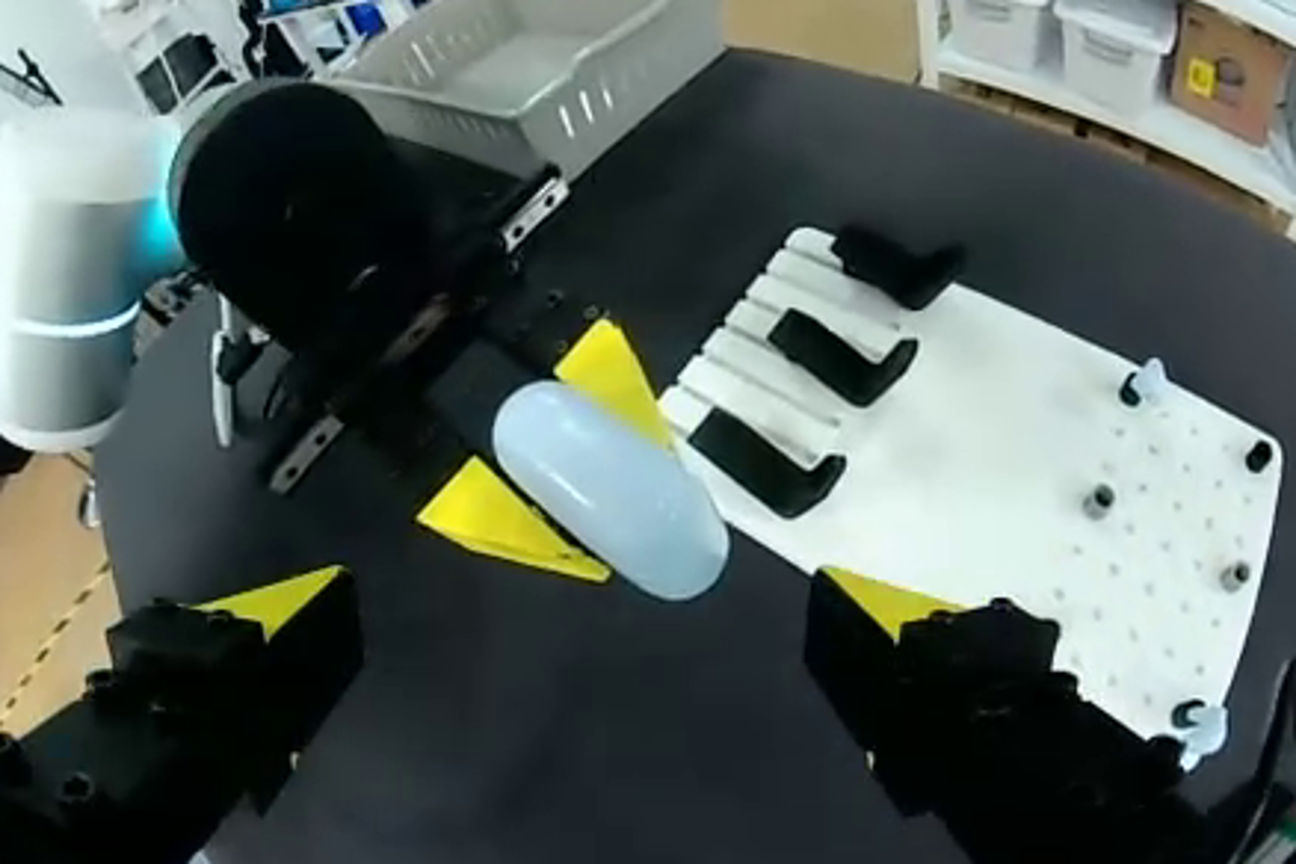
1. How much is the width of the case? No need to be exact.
Close to 1 inch.
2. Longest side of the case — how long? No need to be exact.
close to 2 inches
